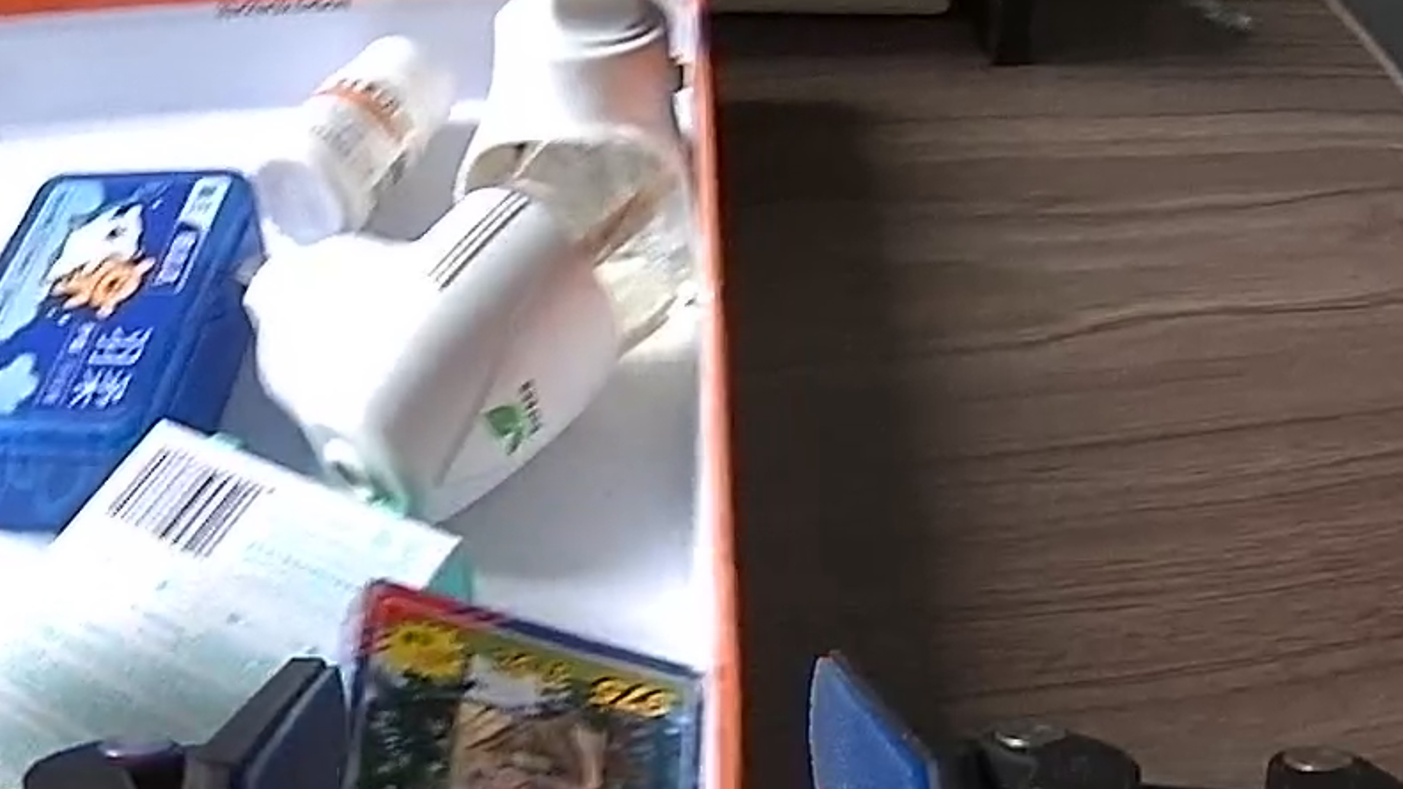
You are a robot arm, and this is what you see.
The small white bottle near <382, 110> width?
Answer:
About 1.2 inches
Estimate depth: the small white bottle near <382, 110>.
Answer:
About 12.7 inches
